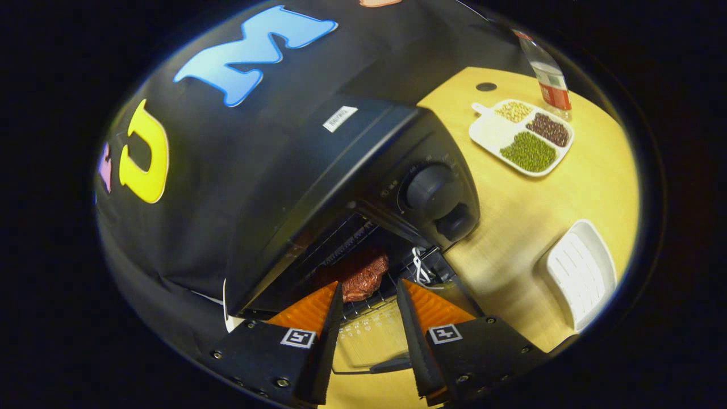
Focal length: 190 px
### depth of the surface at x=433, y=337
0.057 m.

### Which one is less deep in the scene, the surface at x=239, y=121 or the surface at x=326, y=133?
The surface at x=326, y=133.

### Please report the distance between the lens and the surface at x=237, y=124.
0.281 m.

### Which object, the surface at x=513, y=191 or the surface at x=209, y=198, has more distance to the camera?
The surface at x=209, y=198.

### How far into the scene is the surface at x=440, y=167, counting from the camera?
0.098 m.

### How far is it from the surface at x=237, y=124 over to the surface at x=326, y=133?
0.315 m.

